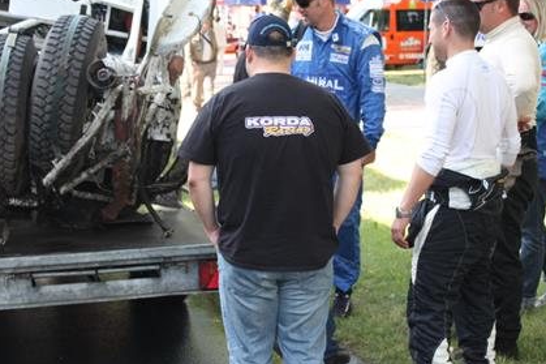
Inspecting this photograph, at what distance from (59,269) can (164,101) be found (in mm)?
1286

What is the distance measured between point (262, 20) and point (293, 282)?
1044 millimetres

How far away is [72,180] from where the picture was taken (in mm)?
5945

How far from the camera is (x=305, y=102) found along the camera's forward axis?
14.0 ft

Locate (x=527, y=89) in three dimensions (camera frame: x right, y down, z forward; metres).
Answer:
(1.28, -0.47, 5.67)

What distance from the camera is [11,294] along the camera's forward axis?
5.60 meters

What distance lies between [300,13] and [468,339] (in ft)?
7.40

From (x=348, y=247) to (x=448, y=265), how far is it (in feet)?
5.62

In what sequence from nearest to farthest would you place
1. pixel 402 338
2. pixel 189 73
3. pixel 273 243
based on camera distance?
pixel 273 243
pixel 402 338
pixel 189 73

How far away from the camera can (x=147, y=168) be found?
6.64 m

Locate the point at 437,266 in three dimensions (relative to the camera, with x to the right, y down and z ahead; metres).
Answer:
(0.73, 0.38, 4.99)

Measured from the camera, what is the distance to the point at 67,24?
5.85m

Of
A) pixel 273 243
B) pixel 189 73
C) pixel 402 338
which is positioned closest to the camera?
pixel 273 243

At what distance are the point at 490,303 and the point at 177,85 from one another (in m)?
2.54

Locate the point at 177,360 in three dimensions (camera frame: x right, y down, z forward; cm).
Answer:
(-55, 104, 657)

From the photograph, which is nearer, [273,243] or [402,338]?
[273,243]

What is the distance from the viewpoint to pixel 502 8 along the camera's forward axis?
573 centimetres

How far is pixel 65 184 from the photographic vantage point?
594 centimetres

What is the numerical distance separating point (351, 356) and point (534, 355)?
0.97m

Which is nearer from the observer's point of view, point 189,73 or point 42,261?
point 42,261

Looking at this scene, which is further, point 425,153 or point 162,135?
point 162,135

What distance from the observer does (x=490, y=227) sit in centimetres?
509

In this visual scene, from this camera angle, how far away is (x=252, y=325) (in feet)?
14.6
